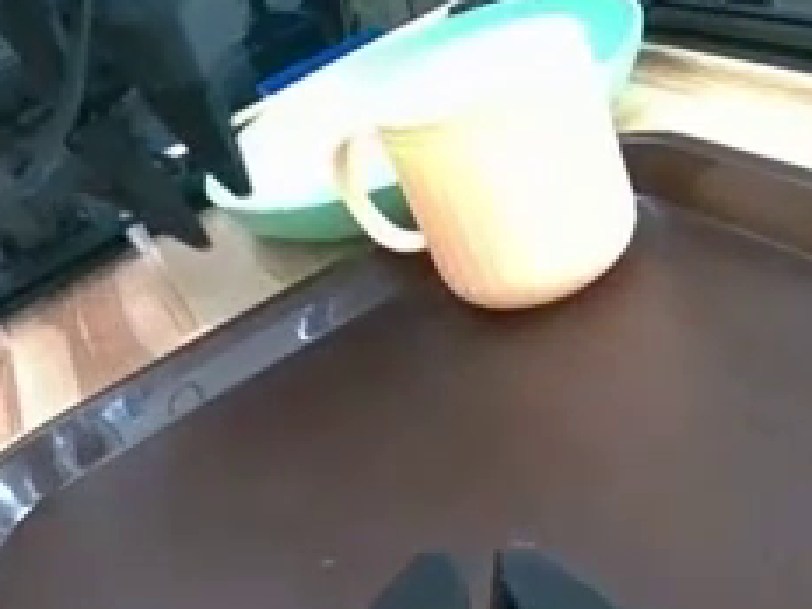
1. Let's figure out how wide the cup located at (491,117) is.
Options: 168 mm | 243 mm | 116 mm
116 mm
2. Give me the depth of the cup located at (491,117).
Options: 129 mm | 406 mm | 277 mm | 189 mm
406 mm
